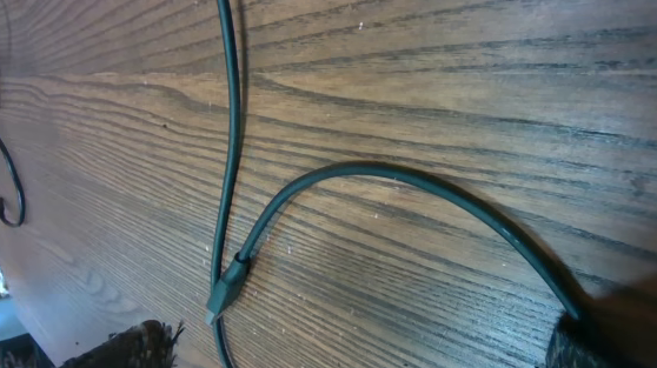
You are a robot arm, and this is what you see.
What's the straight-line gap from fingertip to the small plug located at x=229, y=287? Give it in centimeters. 10.7cm
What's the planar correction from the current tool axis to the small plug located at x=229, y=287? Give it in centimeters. 6.5cm to the left, then 4.0cm down
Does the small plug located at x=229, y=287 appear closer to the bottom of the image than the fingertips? no
